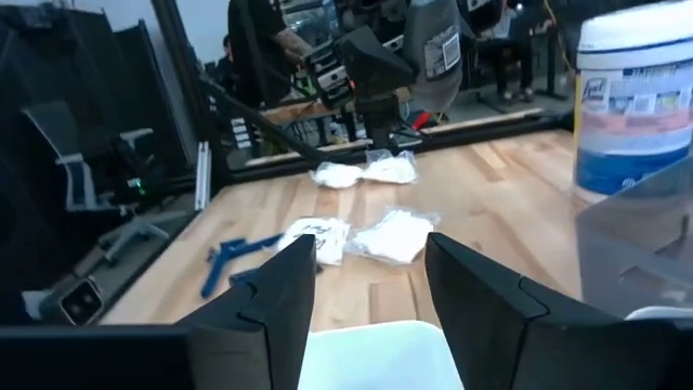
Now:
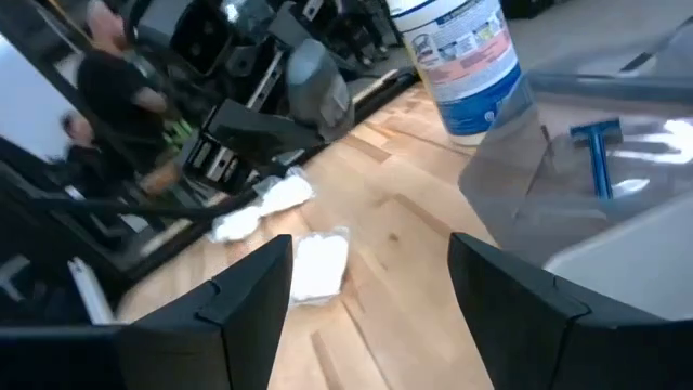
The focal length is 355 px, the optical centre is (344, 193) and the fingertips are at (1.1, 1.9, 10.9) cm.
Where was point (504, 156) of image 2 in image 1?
[621, 226]
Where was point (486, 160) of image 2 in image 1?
[601, 222]
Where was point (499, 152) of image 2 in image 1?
[618, 220]
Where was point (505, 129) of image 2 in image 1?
[636, 203]
